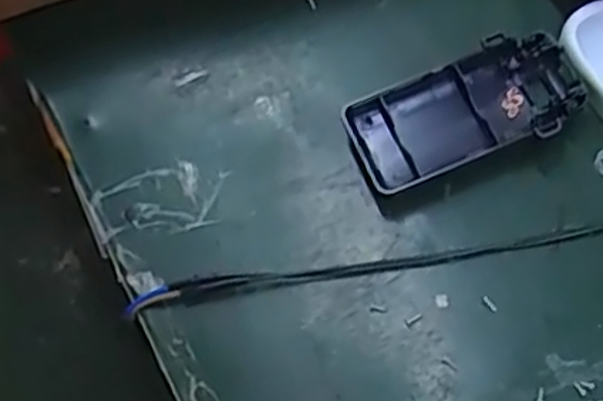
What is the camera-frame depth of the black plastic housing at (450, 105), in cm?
33.9
